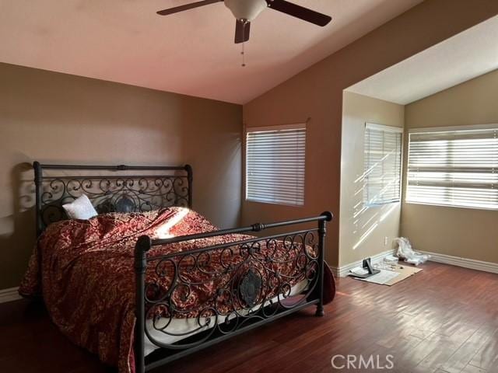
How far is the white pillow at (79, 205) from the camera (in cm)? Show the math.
Edge pixels: (67, 215), (91, 202)
Actual span ~ 27.8 cm
Apparent span = sqrt((91 - 67)**2 + (215 - 202)**2) = 27 px
Focal length ~ 370 px
Distance from the camera = focal length * actual span / apparent span = 370 * 27.8 / 27 = 381.0 cm
